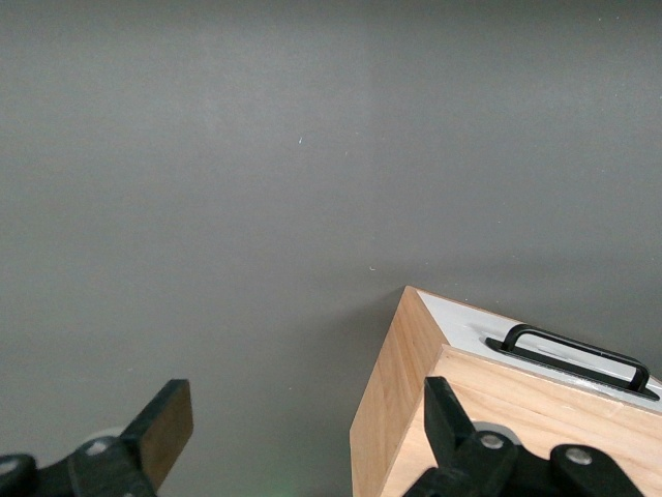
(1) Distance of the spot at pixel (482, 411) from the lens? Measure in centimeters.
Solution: 39.3 cm.
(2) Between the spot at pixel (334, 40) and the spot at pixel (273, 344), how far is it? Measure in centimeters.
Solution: 43.2 cm.
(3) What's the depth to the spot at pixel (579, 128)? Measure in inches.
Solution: 21.1 in.
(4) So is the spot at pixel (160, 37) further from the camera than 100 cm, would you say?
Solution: No.
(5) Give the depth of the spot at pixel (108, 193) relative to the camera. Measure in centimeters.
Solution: 55.8 cm.
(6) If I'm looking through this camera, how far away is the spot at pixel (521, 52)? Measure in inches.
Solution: 20.3 in.
